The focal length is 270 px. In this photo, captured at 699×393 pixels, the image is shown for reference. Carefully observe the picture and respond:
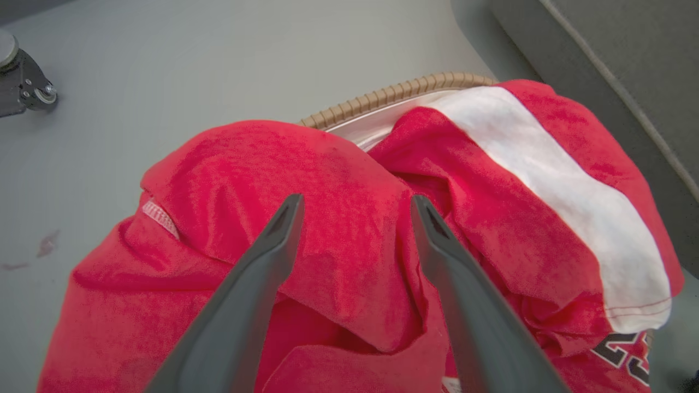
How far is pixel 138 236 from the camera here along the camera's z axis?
133mm

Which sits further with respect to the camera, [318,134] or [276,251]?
[318,134]

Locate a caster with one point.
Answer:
(22,81)

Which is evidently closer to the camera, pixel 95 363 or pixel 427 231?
pixel 427 231

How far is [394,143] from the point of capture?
0.194 meters

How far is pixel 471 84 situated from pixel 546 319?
169mm

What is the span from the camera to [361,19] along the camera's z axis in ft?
1.280

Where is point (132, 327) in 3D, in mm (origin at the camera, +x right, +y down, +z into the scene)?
(-102, 66, 120)

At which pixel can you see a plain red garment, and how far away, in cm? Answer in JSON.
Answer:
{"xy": [273, 163], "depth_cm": 15.2}

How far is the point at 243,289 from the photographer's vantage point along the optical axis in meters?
0.069

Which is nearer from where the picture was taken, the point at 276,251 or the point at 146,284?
the point at 276,251

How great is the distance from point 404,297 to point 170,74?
37.7 centimetres

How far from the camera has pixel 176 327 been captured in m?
0.128

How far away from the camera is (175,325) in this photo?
128mm

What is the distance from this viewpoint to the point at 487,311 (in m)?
0.062

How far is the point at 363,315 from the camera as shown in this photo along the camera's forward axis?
0.136 metres

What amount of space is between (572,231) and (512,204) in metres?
0.036

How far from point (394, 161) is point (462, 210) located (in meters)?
0.059

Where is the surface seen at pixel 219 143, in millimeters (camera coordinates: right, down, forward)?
(-71, -25, 145)
